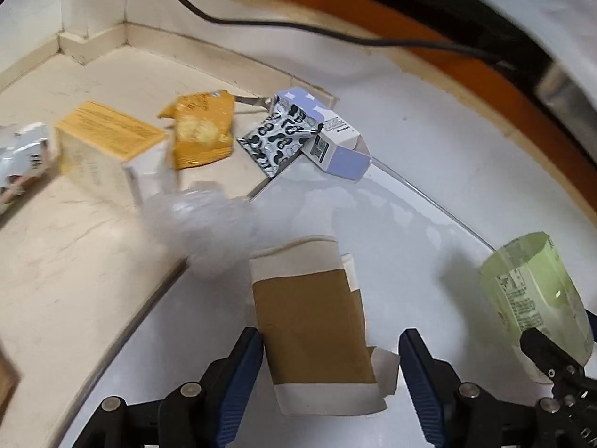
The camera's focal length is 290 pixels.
Compared with the spot now at the image centre, does the orange snack packet at (201, 129) slip out of the picture later or earlier when the camera turns right? Answer: Earlier.
Which way, leftward or rightward in the camera's view, must the black-and-white wrapper be slid to knock into the bottle at (535, 299)? Answer: Rightward.
To move the bottle at (535, 299) closer to the middle of the picture, which way would it have to go, left or right? Answer: Left.
